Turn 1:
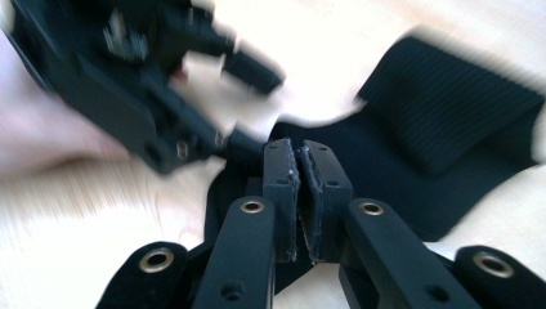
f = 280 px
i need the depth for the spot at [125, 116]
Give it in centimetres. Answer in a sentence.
I'd estimate 12.1 centimetres.
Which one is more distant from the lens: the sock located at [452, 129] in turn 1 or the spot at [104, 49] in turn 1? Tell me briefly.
The sock located at [452, 129] in turn 1, I'd say.
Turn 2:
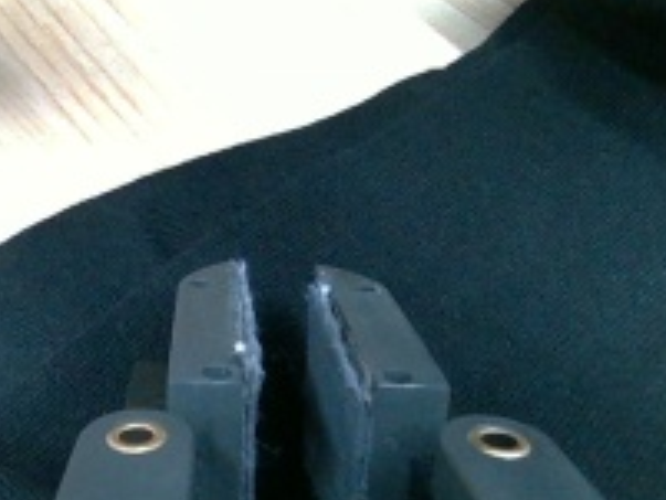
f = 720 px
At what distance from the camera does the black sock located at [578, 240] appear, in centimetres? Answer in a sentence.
I'd estimate 12.4 centimetres.
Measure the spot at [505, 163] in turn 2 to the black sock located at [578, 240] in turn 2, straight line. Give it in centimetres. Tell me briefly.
1.9 centimetres
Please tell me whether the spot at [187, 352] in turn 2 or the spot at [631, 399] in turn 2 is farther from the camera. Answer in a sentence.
The farther one is the spot at [631, 399] in turn 2.
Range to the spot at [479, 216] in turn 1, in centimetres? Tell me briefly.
Looks like 17.0 centimetres.
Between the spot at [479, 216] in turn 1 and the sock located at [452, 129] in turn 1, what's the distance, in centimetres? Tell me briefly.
Roughly 5.6 centimetres.
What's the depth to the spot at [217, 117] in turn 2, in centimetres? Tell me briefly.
About 14.5 centimetres from the camera.
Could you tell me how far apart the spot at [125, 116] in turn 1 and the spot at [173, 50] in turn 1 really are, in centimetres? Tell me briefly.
About 6.1 centimetres apart.
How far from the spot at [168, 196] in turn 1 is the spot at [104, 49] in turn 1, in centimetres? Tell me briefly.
Around 9.2 centimetres, point to point.
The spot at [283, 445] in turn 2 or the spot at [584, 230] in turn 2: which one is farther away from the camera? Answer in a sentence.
The spot at [584, 230] in turn 2, it's more distant.
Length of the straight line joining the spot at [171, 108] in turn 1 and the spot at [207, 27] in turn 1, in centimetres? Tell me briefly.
Roughly 7.6 centimetres in a straight line.
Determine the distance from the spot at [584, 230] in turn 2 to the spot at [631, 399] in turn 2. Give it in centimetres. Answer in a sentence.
The distance is about 3.1 centimetres.
